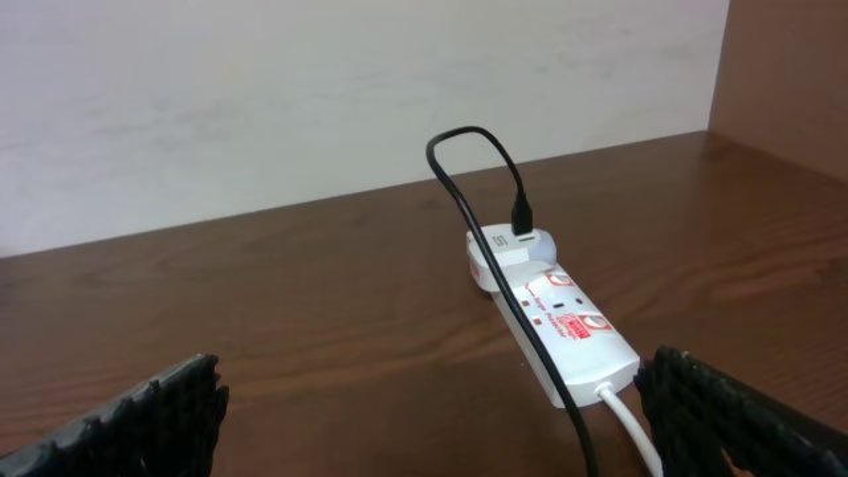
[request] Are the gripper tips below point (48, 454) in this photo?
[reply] No.
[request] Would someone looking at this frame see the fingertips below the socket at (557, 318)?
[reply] Yes.
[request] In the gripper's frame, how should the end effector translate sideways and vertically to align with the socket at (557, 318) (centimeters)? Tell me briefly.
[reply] Move the gripper 9.9 cm right and 11.4 cm down.
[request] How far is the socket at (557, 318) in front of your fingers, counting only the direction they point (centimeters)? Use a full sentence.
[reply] In the gripper's forward direction, the gap from the tips to the socket at (557, 318) measures 19.1 cm.
